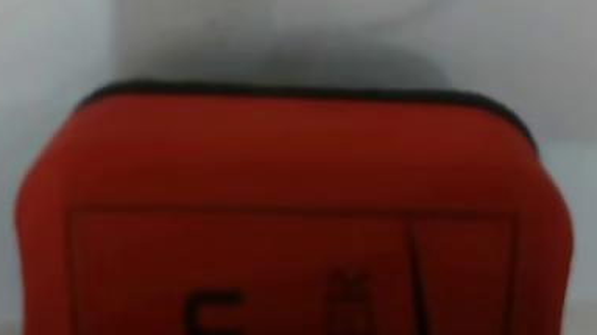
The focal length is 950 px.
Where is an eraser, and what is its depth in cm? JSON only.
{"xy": [293, 303], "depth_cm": 10.2}
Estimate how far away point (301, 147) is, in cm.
10.1
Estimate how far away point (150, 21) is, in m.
0.14
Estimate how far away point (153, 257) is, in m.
0.10
